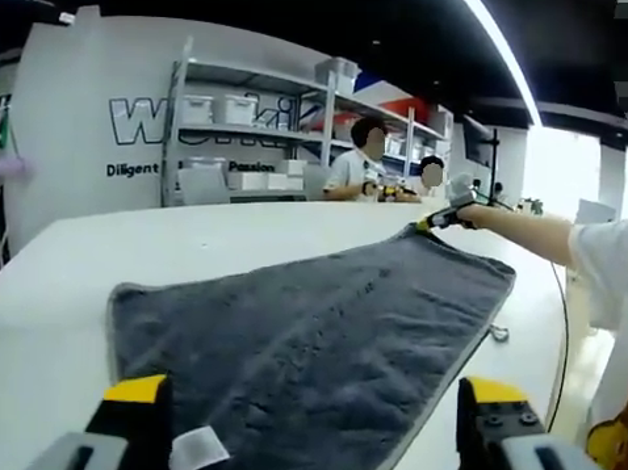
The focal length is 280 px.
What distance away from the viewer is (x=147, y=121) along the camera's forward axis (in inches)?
80.00

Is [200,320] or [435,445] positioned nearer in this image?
[435,445]

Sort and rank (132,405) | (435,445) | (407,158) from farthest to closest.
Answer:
(407,158), (435,445), (132,405)

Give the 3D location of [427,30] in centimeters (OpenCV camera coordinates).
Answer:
(139.4, -267.1, 262.2)

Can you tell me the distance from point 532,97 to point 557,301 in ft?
14.734

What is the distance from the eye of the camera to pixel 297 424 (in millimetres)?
148

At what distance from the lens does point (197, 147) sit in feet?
7.641

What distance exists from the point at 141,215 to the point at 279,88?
2.461m

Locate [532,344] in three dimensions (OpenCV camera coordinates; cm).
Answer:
(27.4, 13.3, 24.6)

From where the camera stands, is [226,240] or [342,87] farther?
[342,87]

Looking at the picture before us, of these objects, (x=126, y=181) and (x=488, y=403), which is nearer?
(x=488, y=403)

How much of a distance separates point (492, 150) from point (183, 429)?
2.569m

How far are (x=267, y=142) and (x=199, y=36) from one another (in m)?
1.472

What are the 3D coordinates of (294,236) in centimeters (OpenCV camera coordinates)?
(-4.7, 0.5, 68.3)

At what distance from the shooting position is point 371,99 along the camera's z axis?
12.487ft

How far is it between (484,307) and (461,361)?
0.144 m

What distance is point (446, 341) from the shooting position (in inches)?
9.98

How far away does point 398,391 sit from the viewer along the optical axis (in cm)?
18.4

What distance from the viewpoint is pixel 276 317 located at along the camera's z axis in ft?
0.937

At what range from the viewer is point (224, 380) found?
0.181 metres

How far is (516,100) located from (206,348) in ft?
19.523

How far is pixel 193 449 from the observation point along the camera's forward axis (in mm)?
112

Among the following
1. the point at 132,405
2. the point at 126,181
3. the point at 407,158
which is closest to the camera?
the point at 132,405
